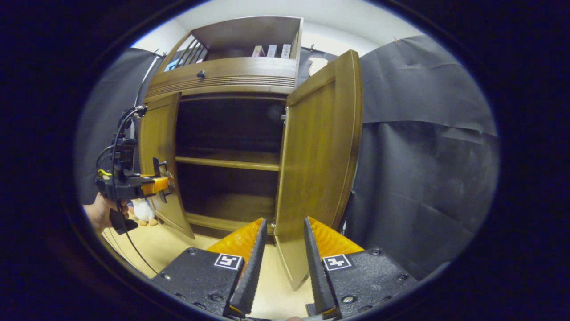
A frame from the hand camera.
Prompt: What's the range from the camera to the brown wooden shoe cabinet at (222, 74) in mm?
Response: ~308 millimetres.

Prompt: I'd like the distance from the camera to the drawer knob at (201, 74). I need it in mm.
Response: ~283 millimetres.

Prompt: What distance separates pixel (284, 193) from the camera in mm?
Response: ~361 millimetres.

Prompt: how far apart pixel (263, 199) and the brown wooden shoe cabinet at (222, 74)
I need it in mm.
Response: ~682 millimetres.

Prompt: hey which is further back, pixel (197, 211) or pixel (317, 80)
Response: Pixel (197, 211).

